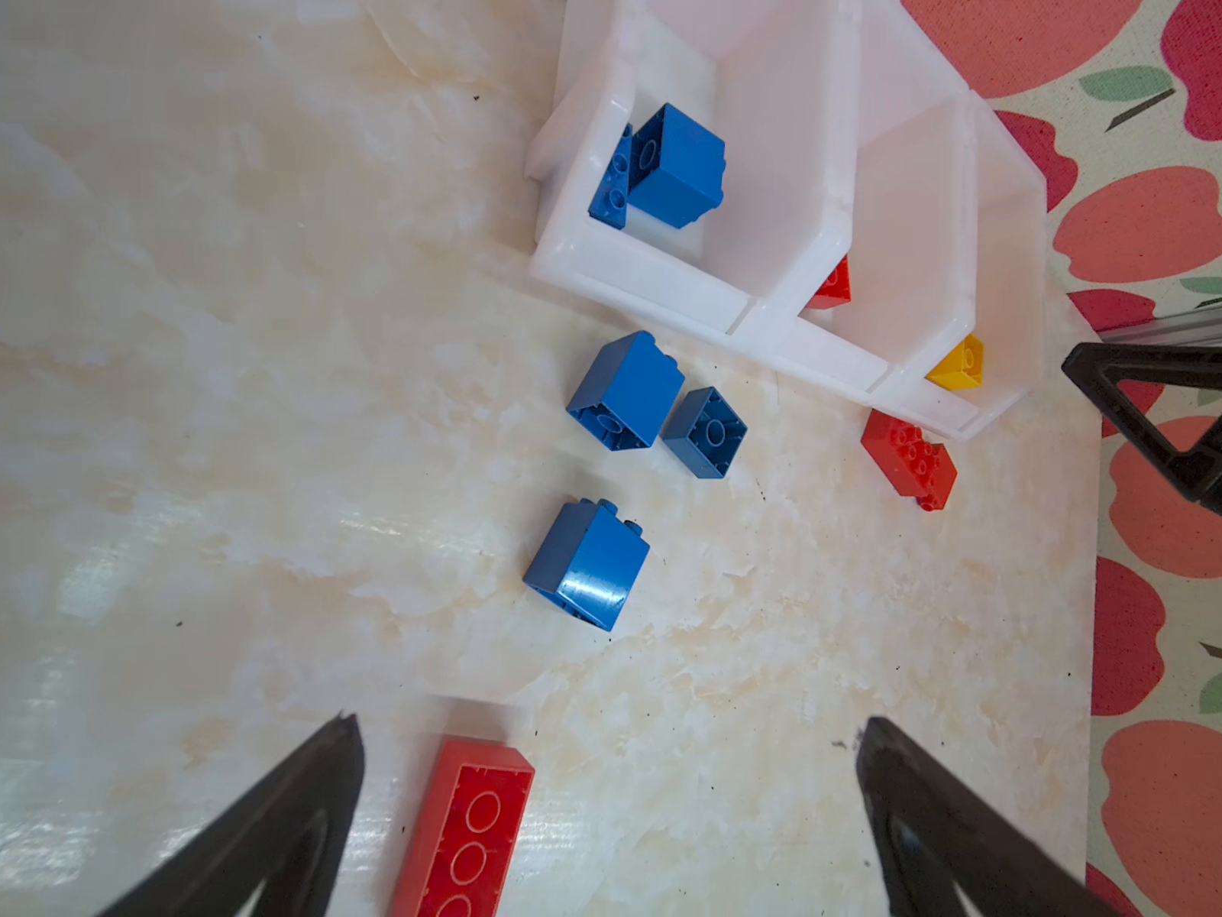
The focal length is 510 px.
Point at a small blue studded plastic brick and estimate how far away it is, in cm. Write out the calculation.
Pixel: (703, 434)
Edges: (681, 460), (732, 409)
Size in the image = √((732 - 681)² + (460 - 409)²) = 72 px
Real size ≈ 3.8 cm
Distance from the camera = focal length · real size / size in the image = 510 · 3.8 / 72 = 26.9 cm
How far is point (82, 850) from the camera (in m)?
0.146
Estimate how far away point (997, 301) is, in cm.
37.0
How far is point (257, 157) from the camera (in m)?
0.177
